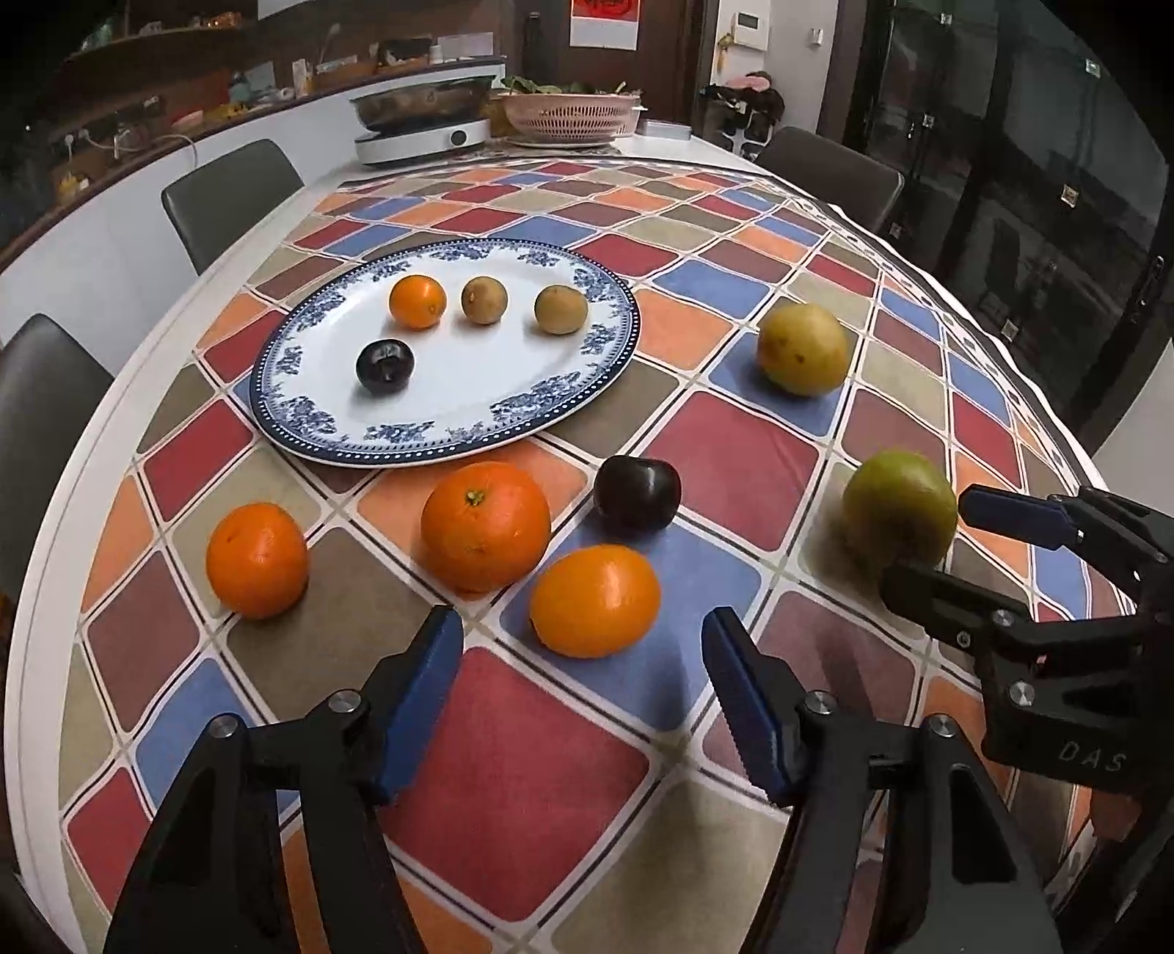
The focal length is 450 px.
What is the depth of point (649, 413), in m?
0.199
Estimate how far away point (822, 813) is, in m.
0.046
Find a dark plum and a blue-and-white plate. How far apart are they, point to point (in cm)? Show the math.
Dark plum: pixel (636, 492), depth ≈ 14.5 cm
Blue-and-white plate: pixel (453, 411), depth ≈ 18.8 cm
Offset in the image plane ≈ 8.1 cm
Depth offset = 18.8 - 14.5 = 4.3 cm
Total distance = sqrt(offset in the image plane^2 + depth offset^2) = sqrt(8.1^2 + 4.3^2) = 9.2 cm
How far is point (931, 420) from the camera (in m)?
0.216
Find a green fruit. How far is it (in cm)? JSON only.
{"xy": [897, 508], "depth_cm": 12.7}
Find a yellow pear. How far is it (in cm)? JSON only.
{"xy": [803, 349], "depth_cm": 18.3}
